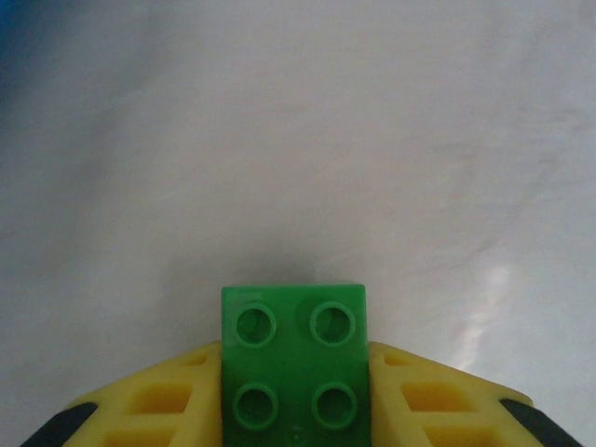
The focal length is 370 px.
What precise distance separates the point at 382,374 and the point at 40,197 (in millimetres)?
107

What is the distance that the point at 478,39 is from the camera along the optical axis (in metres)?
0.120

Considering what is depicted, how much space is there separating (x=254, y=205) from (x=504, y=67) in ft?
0.309

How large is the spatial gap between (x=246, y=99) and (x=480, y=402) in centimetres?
9.9

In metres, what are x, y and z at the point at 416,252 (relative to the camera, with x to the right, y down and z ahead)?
(0.038, 0.009, 0.113)

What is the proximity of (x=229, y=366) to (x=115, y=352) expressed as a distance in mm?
50

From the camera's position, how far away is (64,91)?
0.367ft

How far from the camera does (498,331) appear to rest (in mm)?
112

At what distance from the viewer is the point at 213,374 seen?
2.86 inches

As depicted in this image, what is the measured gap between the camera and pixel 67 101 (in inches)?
4.39

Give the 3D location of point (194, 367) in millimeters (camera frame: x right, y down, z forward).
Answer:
(-20, 29, 75)

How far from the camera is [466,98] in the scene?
0.118 meters

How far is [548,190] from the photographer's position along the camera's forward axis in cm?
11.7

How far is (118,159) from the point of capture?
0.111 metres

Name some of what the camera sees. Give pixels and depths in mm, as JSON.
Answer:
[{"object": "gripped brick", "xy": [293, 368], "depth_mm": 76}]
